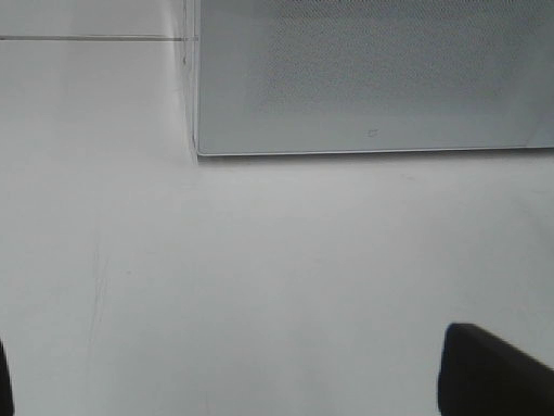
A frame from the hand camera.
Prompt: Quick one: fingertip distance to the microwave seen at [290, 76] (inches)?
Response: 16.5

